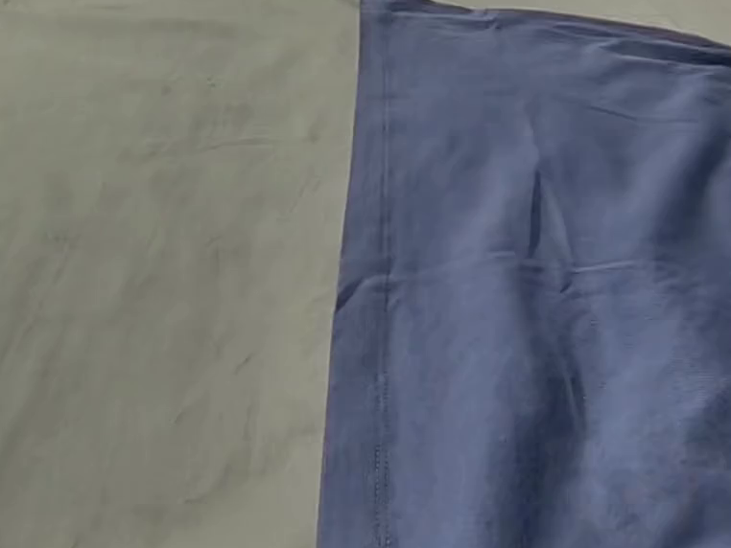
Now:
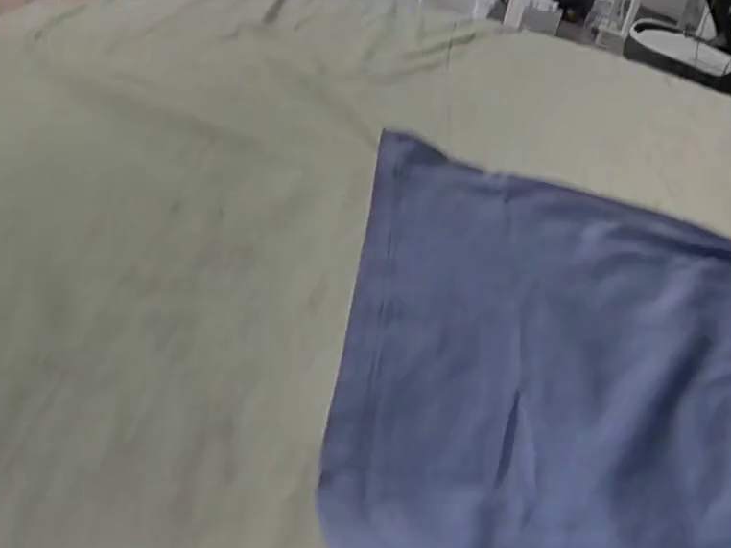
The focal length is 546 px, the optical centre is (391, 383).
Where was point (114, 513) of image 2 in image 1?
[134, 347]
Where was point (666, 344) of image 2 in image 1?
[684, 133]
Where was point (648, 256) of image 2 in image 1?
[653, 64]
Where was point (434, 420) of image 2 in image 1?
[452, 210]
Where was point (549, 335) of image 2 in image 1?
[560, 130]
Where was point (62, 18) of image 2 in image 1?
out of view
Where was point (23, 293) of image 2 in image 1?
[28, 192]
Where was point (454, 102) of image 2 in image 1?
out of view
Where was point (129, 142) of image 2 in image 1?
[114, 52]
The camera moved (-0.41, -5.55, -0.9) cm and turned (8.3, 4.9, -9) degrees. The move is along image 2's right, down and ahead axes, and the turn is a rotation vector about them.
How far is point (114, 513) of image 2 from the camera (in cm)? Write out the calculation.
Same point in image 1: (134, 347)
Lens distortion: too large to triangulate
Depth by eye ≈ 20.0 cm
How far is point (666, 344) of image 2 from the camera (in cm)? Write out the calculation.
Same point in image 1: (684, 133)
Lens distortion: too large to triangulate
Depth by eye ≈ 31.6 cm
